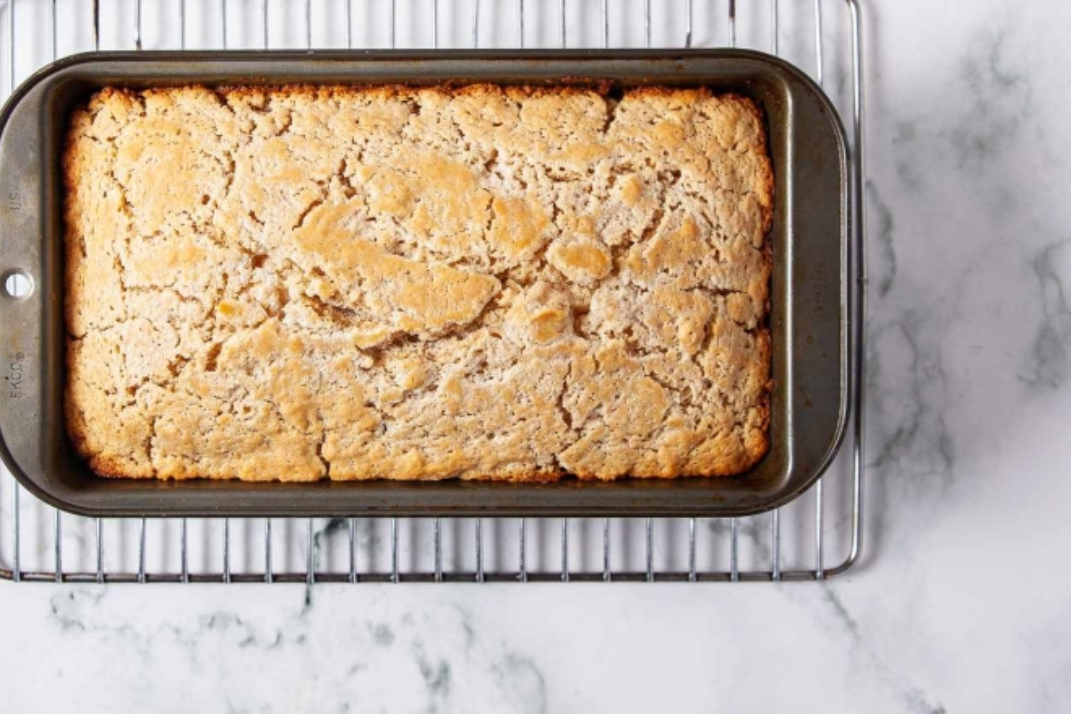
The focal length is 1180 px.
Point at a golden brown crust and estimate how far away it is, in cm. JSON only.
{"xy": [419, 284], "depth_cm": 37.3}
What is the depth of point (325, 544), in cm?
43.5
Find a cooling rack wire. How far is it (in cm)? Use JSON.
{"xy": [421, 23], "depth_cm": 43.2}
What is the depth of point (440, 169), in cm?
37.6
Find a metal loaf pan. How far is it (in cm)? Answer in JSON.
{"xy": [719, 70], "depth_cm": 37.5}
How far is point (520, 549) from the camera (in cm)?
43.2
